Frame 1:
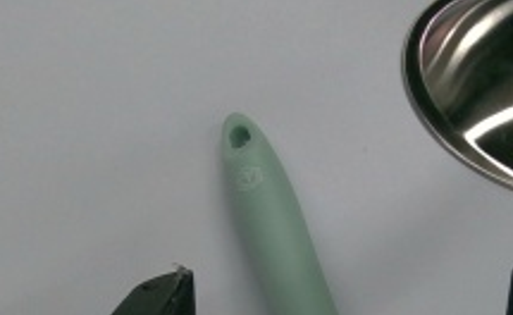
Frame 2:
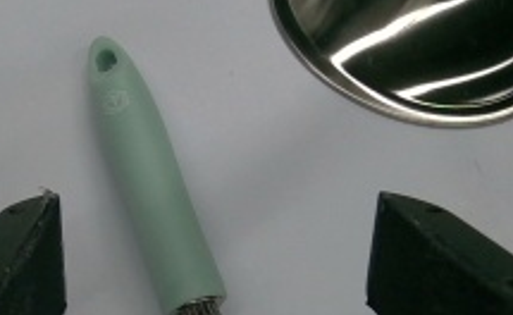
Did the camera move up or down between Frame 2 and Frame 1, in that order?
Up
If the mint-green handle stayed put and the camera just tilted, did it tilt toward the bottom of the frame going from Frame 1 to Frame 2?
Yes
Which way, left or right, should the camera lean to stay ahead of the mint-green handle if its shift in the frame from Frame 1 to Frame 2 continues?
Left
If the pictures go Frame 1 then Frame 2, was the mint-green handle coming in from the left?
No
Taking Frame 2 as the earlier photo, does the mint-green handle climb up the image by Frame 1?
No
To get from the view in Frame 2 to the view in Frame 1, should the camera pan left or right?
Left
